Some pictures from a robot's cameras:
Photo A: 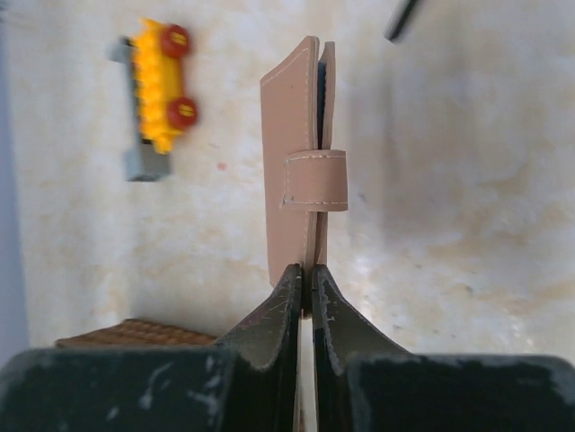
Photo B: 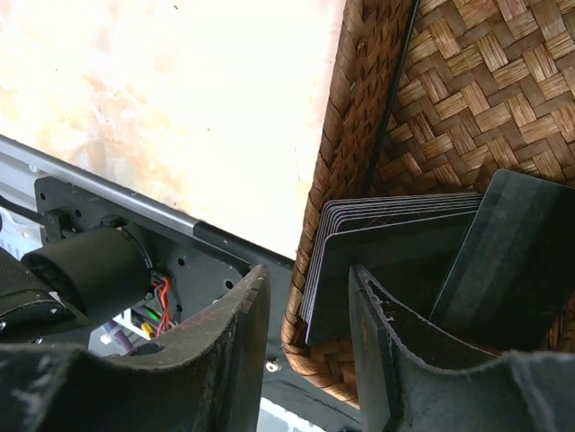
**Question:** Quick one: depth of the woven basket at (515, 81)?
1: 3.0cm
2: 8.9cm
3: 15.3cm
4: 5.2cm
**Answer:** 3

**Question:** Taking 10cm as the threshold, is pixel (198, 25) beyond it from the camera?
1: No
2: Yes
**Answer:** 2

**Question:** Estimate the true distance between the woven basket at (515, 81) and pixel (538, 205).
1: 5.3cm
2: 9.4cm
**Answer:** 1

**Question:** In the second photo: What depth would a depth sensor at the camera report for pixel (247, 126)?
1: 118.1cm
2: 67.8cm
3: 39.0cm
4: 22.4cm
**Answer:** 4

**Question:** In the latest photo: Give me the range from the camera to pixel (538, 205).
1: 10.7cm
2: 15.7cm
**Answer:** 2

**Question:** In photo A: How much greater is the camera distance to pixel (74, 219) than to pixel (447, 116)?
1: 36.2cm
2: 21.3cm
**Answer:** 1

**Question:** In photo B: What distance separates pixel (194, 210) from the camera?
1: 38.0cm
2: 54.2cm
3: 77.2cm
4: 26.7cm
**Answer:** 4

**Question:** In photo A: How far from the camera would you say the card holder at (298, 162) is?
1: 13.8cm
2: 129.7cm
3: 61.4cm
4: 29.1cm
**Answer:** 1

